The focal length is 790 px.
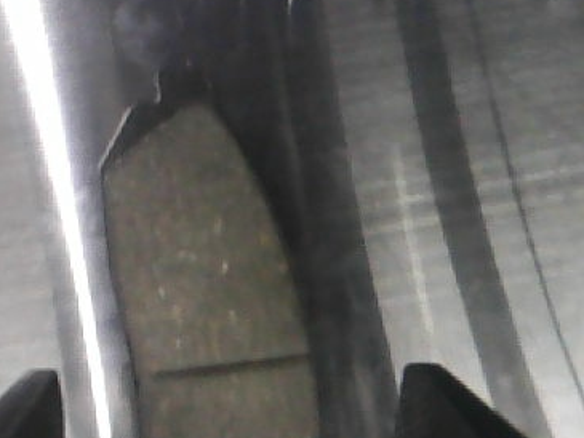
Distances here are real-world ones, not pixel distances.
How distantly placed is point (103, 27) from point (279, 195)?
0.048 metres

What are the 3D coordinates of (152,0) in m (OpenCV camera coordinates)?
(-0.028, -0.043, 0.155)

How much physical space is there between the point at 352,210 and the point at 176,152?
0.130ft

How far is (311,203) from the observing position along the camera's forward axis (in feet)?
0.532

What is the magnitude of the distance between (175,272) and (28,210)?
3.3cm

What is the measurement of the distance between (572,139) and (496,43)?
0.081ft

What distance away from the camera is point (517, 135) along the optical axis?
163 mm

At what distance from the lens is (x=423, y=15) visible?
6.33 inches

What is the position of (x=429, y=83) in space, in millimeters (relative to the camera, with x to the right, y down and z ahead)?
(28, -27, 162)

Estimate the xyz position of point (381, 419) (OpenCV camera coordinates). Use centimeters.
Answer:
(1.9, 4.2, 16.6)

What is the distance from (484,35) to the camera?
161 mm

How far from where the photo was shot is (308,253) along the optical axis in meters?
0.159

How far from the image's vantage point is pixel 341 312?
0.163 metres

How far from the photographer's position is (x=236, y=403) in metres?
0.153

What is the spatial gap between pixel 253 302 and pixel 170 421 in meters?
0.029

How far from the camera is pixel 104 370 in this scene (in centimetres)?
15.5

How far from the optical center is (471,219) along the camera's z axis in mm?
164

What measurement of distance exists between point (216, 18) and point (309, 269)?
0.177ft
